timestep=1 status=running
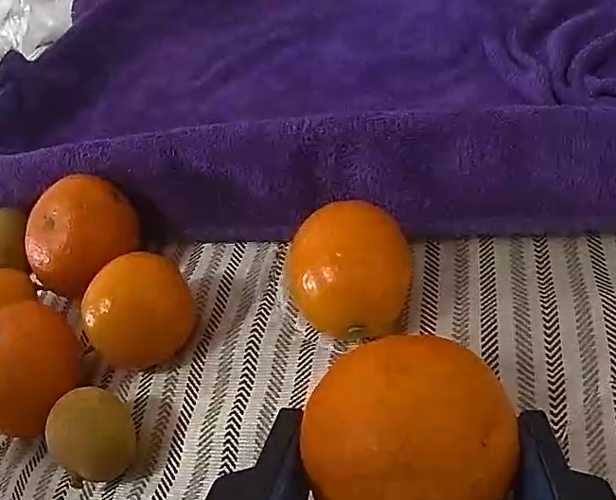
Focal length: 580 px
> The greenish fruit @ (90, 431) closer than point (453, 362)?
no
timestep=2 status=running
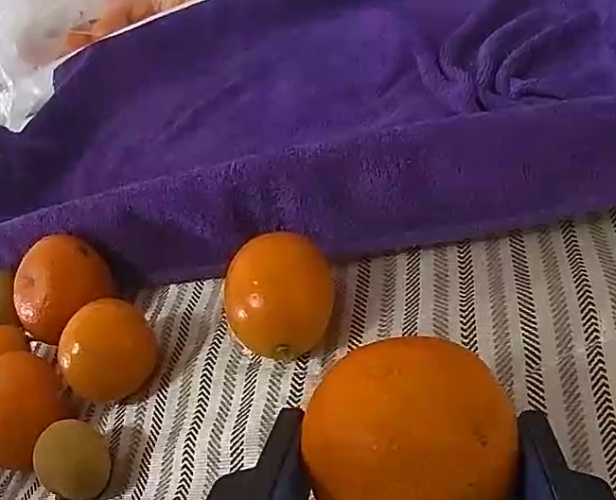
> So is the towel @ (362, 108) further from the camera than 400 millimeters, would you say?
no
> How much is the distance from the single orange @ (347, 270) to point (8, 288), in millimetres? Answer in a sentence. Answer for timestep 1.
distance from the single orange @ (347, 270) to point (8, 288) is roughly 119 millimeters
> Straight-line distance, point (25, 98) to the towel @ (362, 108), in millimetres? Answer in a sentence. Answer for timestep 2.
The straight-line distance between point (25, 98) and the towel @ (362, 108) is 300 millimeters.
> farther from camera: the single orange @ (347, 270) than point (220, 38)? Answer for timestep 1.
no
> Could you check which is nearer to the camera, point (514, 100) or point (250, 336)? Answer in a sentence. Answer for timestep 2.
Out of point (514, 100) and point (250, 336), closest to the camera is point (250, 336).
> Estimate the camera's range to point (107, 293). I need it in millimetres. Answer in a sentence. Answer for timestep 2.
By my estimate, point (107, 293) is 206 millimeters from the camera.
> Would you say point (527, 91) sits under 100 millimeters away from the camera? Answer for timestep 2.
no
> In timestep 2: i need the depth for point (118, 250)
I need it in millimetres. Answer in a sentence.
The depth of point (118, 250) is 208 millimeters.
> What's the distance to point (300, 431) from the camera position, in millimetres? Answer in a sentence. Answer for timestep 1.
By my estimate, point (300, 431) is 108 millimeters from the camera.
